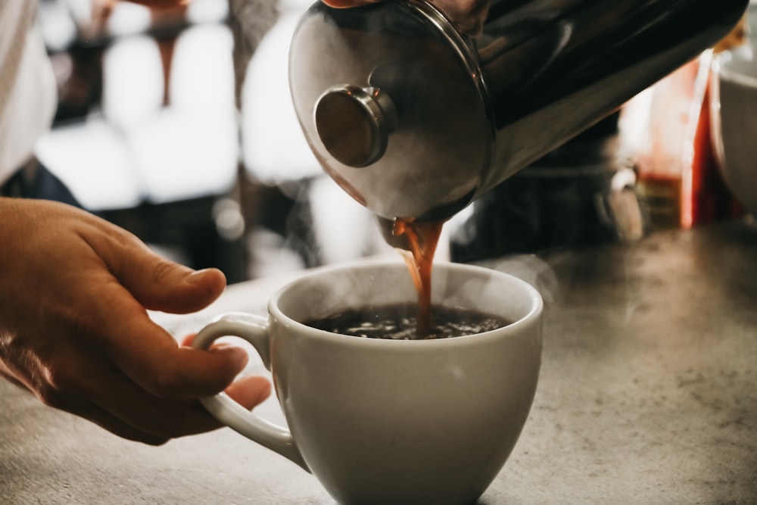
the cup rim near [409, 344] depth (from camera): 17.0 inches.
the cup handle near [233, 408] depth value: 19.0 inches.
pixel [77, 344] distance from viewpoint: 19.2 inches.
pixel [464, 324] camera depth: 19.9 inches.
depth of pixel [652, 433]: 20.2 inches.
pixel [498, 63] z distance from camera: 17.0 inches.
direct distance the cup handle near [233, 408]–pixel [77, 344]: 2.4 inches.
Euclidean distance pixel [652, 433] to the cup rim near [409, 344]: 5.2 inches.
